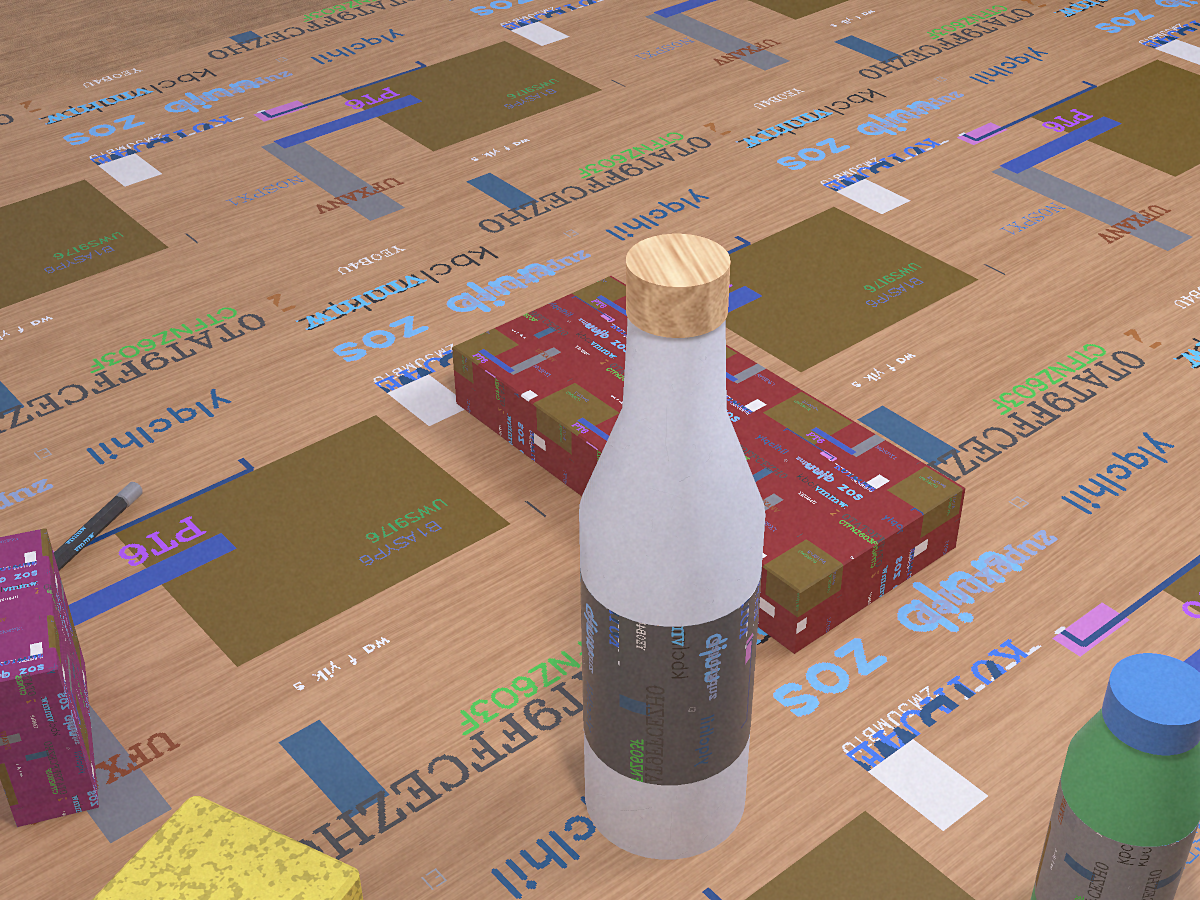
greater camera distance (the bottle at pixel column 670, row 571, the box at pixel column 792, row 443) = The box
width (the bottle at pixel column 670, row 571) = 58 mm
